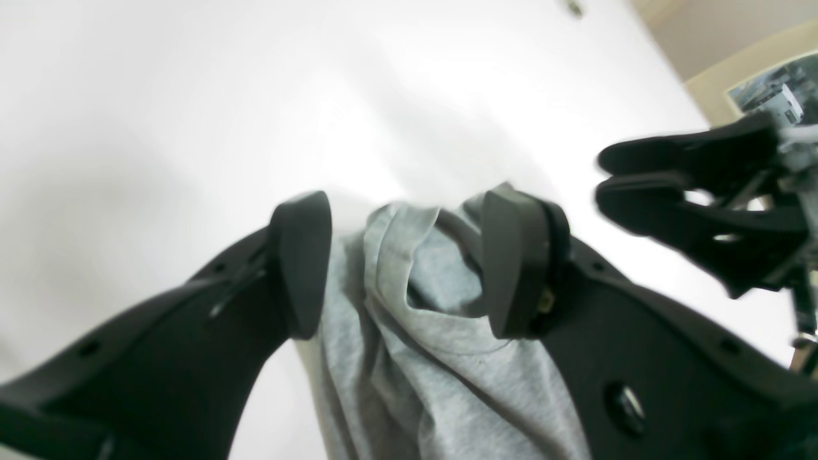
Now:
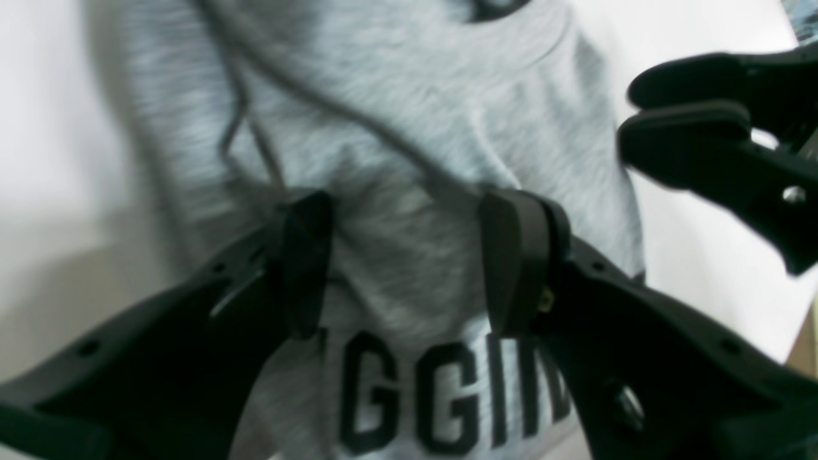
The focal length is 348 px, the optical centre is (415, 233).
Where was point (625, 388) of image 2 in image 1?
on the gripper
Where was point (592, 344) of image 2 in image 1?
on the gripper
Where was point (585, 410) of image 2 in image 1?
on the gripper
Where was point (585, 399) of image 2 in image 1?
on the gripper
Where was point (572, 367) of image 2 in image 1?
on the gripper
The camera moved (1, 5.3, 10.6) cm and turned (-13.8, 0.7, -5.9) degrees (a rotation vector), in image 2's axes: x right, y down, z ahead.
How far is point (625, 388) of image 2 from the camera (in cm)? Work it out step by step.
Match in image 1: it moves with the camera, so can't triangulate
Depth by eye ≈ 6.7 cm
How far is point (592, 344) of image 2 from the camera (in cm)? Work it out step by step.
Match in image 1: it moves with the camera, so can't triangulate
Depth by eye ≈ 7.5 cm
